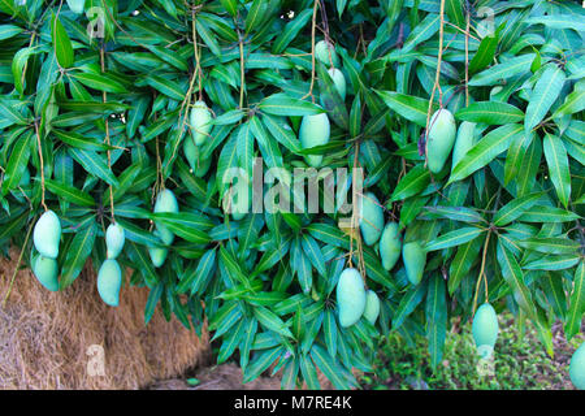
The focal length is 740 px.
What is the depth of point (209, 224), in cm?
153.9
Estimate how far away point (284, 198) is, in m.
1.458
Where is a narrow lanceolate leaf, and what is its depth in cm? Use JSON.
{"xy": [436, 319], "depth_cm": 148.7}
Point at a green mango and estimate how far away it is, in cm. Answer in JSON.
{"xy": [440, 139], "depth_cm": 127.1}
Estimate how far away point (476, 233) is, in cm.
132.4
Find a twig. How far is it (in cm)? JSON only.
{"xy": [107, 134], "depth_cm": 147.5}
